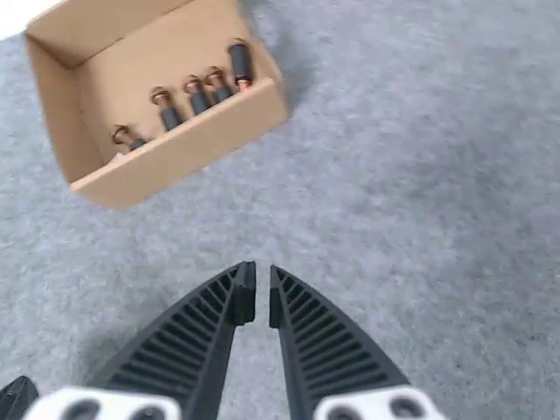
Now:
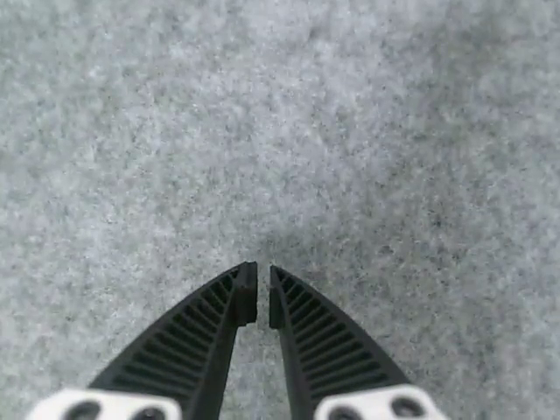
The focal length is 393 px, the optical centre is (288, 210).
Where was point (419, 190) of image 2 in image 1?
[449, 350]
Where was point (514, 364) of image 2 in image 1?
out of view
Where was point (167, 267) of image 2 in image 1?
hidden
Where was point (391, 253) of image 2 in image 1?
[437, 381]
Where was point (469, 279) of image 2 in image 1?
[476, 396]
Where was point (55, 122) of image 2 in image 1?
hidden
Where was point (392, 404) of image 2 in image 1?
on the gripper
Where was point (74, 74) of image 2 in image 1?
hidden
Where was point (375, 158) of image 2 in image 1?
[426, 334]
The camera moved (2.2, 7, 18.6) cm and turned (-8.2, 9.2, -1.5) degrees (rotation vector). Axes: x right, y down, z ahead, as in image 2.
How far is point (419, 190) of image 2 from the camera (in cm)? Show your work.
Same point in image 1: (449, 350)
Lens distortion: small
Corrected for the turn = (449, 350) rotated by (8.2, -9.2, 1.5) degrees = (372, 287)
Shift in y = 287 - 190 = 97 px
Pixels from centre = 287 - 210 = 77 px
Depth = (focal length * move down - pixels from centre * move ahead) / shift = (393 * 7 - 77 * 18.6) / 97 = (2751 - 1432.2) / 97 = 1318.8 / 97 = 13.6 cm
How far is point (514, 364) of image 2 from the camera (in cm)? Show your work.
Same point in image 1: out of view, so can't triangulate
Depth ~ 13.4 cm
